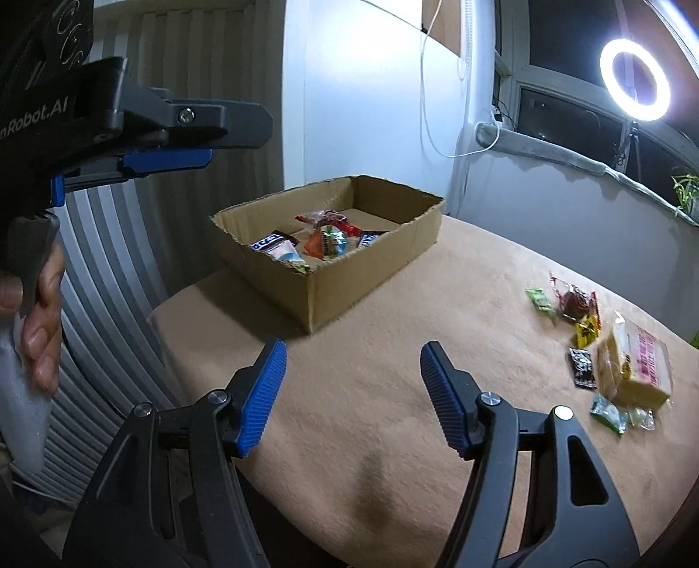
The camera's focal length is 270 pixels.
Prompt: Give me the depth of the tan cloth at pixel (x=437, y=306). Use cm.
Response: about 25.0 cm

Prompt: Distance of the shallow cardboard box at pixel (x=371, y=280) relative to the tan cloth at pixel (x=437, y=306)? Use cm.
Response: about 6.9 cm

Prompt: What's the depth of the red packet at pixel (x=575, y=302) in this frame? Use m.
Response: about 0.221 m

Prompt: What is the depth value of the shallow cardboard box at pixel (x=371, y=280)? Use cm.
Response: about 25.2 cm

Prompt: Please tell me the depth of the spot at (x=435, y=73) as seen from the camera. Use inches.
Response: about 18.9 in

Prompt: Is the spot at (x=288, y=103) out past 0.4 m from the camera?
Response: no

